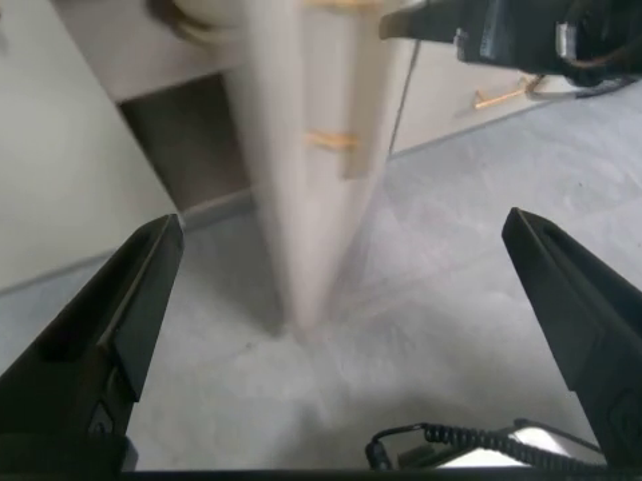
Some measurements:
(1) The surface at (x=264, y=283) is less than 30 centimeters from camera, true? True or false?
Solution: False.
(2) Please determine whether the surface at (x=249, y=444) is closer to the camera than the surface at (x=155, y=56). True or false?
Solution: False.
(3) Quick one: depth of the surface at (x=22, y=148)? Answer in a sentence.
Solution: The photo places the surface at (x=22, y=148) at a depth of 48.1 centimeters.
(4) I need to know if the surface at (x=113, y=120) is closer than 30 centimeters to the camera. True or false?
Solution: False.
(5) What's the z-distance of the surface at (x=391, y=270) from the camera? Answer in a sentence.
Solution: The distance from the camera to the surface at (x=391, y=270) is 85.4 centimeters.
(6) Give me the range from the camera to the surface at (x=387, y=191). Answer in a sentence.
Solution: Looking through the camera, the surface at (x=387, y=191) is about 92.6 centimeters away.
